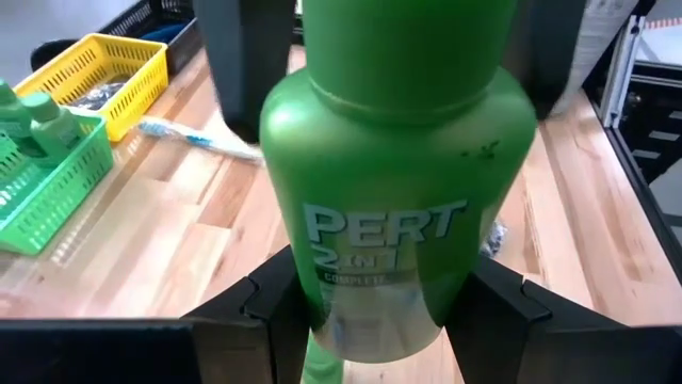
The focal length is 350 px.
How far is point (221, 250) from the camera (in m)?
0.333
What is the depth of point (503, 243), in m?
0.354
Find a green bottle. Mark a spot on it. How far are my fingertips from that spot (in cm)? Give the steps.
Where the fingertips would meet: at (375, 255), depth ≈ 11.0 cm
Green bottle: at (400, 161), depth ≈ 4.7 cm
Forward = object depth - fingertip depth = 4.7 - 11.0 = -6.3 cm
Right of the fingertips ≈ -0.2 cm
Down from the fingertips ≈ -2.4 cm
Total distance = sqrt(forward^2 + right^2 + down^2) = sqrt((-6.3)^2 + (-0.2)^2 + (-2.4)^2) = 6.7 cm
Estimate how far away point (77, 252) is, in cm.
32.3
